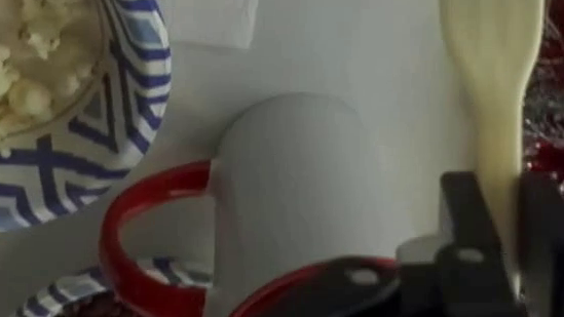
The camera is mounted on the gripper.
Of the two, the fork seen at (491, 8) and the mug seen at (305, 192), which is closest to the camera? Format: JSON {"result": "fork"}
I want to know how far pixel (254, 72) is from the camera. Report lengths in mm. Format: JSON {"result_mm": 318}
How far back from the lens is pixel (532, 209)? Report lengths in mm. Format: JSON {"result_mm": 149}
